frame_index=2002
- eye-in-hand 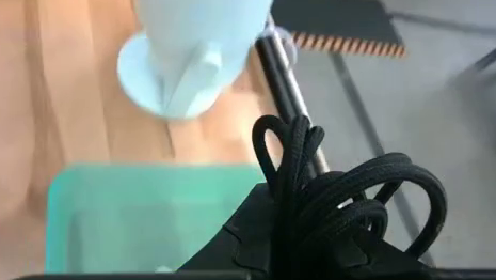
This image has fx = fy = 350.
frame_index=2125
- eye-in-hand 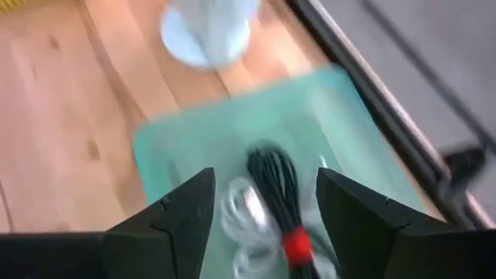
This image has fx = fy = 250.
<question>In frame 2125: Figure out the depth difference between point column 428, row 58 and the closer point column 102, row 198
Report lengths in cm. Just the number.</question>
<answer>118.4</answer>
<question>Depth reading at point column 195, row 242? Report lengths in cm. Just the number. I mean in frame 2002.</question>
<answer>29.6</answer>
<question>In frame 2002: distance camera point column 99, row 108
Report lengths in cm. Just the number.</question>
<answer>31.6</answer>
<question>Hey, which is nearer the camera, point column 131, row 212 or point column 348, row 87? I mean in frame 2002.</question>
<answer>point column 131, row 212</answer>
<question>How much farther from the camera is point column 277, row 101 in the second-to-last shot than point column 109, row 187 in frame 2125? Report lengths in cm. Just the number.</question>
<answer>16.4</answer>
